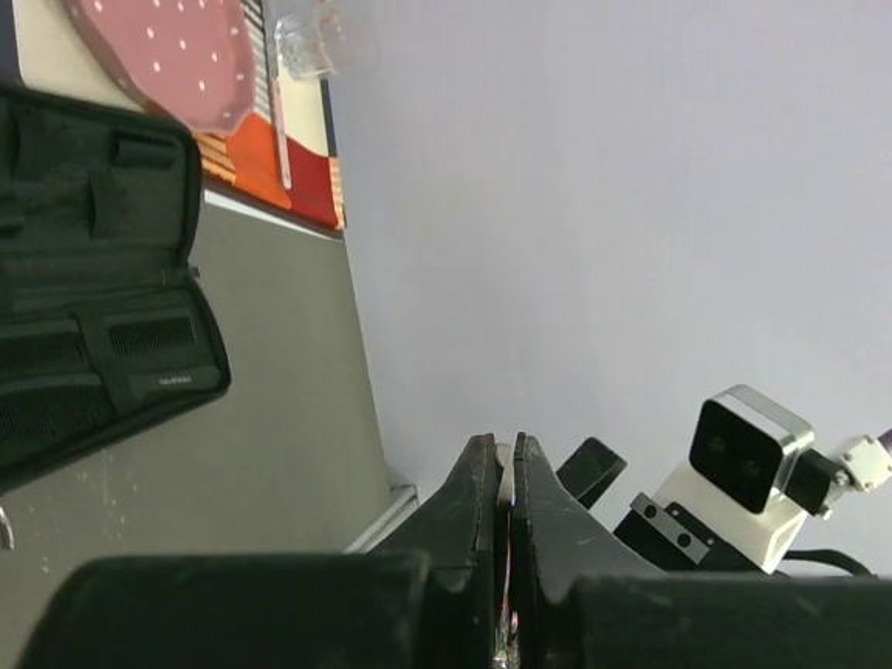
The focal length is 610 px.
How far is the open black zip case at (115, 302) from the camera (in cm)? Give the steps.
True size ≈ 21.0 cm
Endpoints: (115, 109), (115, 442)
Apparent size = 442 − 109 = 333 px
Distance from the camera = focal length × true size / apparent size = 610 × 21.0 / 333 = 38.5 cm
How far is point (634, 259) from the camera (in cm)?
74.8
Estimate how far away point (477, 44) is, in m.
0.751
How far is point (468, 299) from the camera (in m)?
0.799
